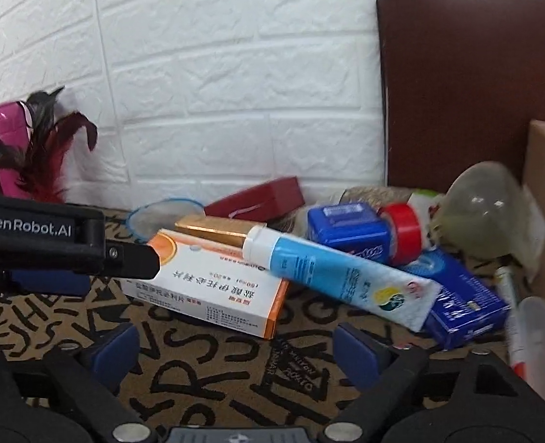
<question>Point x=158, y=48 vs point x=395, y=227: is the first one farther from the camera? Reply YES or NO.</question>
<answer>YES</answer>
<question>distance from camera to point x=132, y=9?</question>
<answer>34.3 centimeters</answer>
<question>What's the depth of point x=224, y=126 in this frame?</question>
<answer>38.4 centimeters</answer>
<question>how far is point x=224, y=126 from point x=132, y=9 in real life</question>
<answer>18.2 centimeters</answer>
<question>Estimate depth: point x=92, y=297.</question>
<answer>29.5 centimeters</answer>
